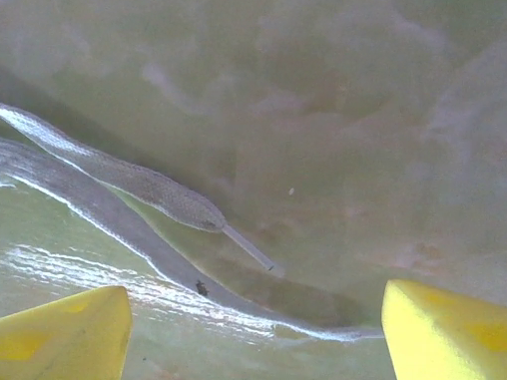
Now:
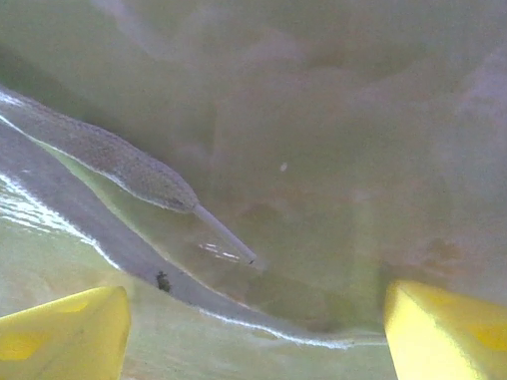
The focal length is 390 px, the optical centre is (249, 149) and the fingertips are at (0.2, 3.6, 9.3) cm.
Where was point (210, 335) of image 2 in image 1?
[241, 337]
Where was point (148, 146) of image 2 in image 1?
[186, 181]
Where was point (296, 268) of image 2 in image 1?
[308, 274]
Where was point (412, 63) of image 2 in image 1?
[383, 105]
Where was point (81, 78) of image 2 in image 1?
[135, 132]
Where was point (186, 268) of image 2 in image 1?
[218, 279]
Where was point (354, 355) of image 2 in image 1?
[362, 348]
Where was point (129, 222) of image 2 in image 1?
[172, 243]
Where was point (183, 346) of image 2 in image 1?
[218, 349]
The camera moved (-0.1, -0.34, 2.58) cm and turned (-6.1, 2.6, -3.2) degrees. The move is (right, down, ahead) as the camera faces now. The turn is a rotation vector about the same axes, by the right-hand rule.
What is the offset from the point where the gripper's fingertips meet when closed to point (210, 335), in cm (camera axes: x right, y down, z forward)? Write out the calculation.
In image 1: (241, 337)
Lens distortion: small
Without the rotation = (241, 337) rotated by (6.1, -2.6, 3.2) degrees = (215, 287)
Parallax in y = 287 − 335 = -48 px
Pixels from centre = 287 − 149 = 138 px
Depth = (focal length × move down − pixels from centre × move ahead) / parallax = (390 × (-0.34) − 138 × 2.58) / (-48) = (-132.6 − 356.04) / (-48) = -488.64 / (-48) = 10.2 cm
Right of the camera = (x − centre x) × depth / focal length = (210 − 249) × 10.2 / 390 = -1.0 cm
Down from the camera = (y − centre y) × depth / focal length = (335 − 149) × 10.2 / 390 = 4.9 cm
From the fingertips = (right, down, depth) − fingertips = (-1.0, 4.9, 10.2) − (0.2, 3.6, 9.3) = (-1.2, 1.3, 0.9) cm
Is that point where the fingertips would close? maybe
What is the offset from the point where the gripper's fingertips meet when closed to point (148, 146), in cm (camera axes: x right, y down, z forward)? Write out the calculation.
In image 1: (186, 181)
Lens distortion: small, but the parallax is too slight for a reliable depth
Depth by eye ≈ 8.8 cm
Right of the camera = (x − centre x) × depth / focal length = (148 − 249) × 8.8 / 390 = -2.3 cm
Down from the camera = (y − centre y) × depth / focal length = (146 − 149) × 8.8 / 390 = -0.1 cm
From the fingertips = (right, down, depth) − fingertips = (-2.3, -0.1, 8.8) − (0.2, 3.6, 9.3) = (-2.5, -3.7, -0.5) cm
Is that point where the fingertips would close? no
